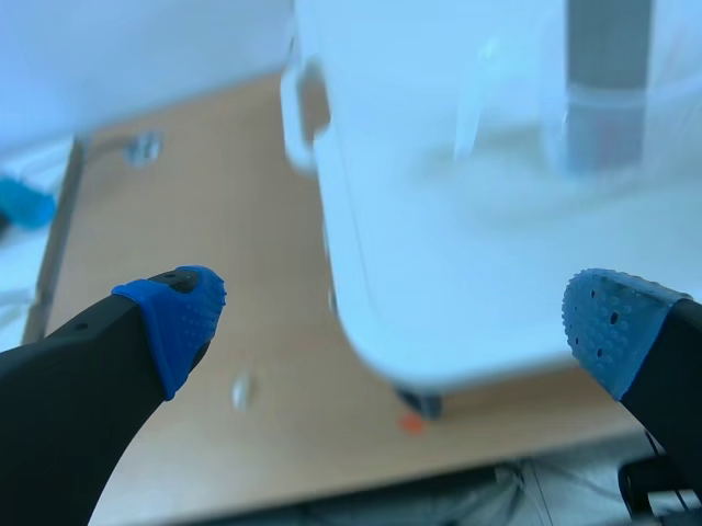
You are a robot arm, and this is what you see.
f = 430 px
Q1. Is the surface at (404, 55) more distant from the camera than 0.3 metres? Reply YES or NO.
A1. YES.

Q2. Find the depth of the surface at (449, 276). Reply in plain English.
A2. 0.270 metres, roughly.

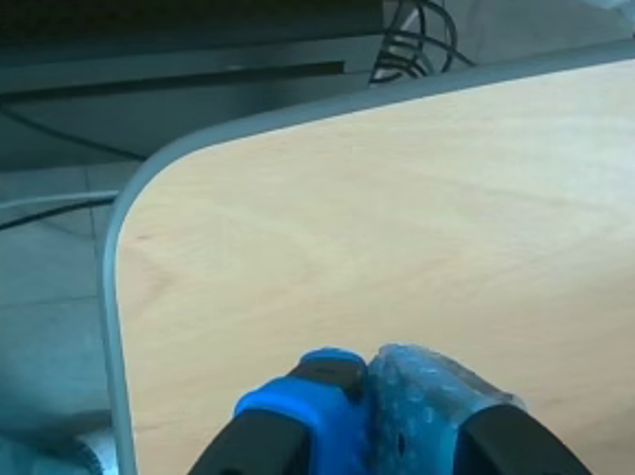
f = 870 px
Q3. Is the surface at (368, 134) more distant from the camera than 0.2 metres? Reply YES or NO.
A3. YES.

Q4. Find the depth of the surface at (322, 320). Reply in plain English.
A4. 0.328 metres, roughly.

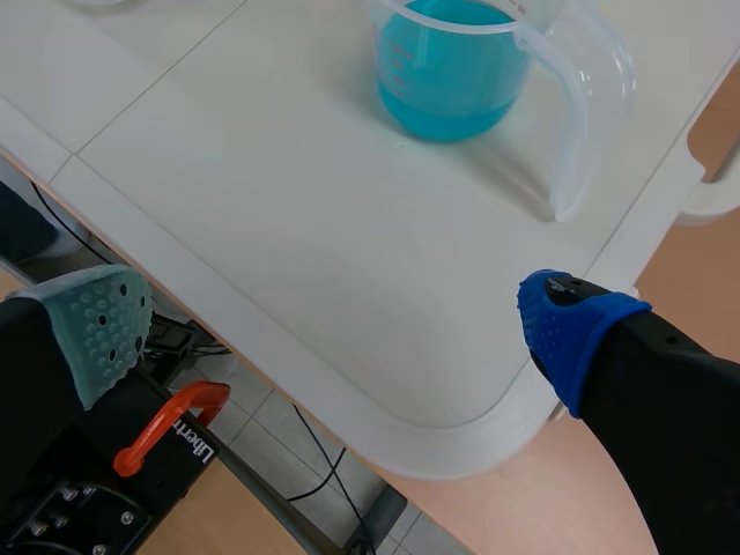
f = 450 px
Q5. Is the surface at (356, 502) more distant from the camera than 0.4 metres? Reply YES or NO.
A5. YES.

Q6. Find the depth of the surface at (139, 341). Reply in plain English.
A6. 0.107 metres, roughly.

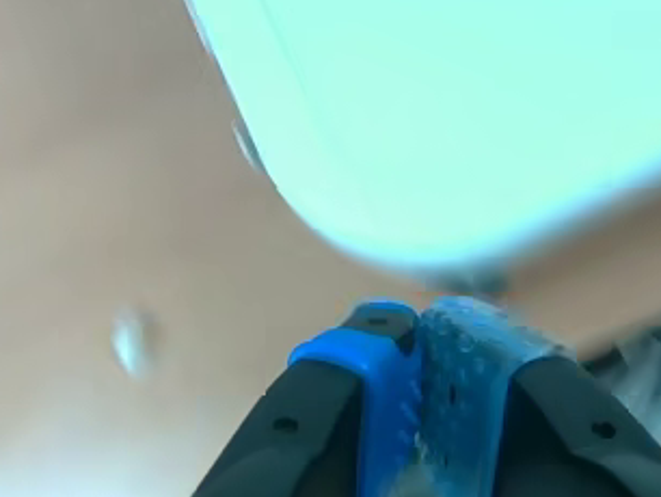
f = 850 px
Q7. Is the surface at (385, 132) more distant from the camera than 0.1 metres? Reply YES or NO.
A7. YES.

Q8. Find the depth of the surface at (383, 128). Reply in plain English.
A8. 0.264 metres, roughly.

